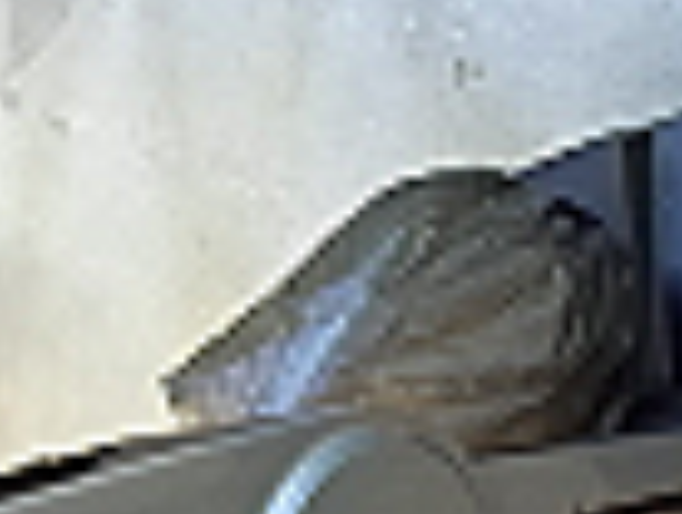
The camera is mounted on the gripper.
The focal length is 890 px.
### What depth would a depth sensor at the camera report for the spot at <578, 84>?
approx. 113cm

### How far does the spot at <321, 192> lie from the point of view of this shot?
approx. 164cm

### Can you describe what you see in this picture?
A blurry close-up shows a wrinkled, dark grey-brown bag-like bundle with a shiny bluish patch, behind a grey edge with a rounded shape on it and against a pale, speckled surface.

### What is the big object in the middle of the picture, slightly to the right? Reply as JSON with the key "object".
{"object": "crumpled, dark grey-brown bundle that looks like a plastic bag"}

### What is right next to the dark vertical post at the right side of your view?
The wrinkled, bag-like bundle

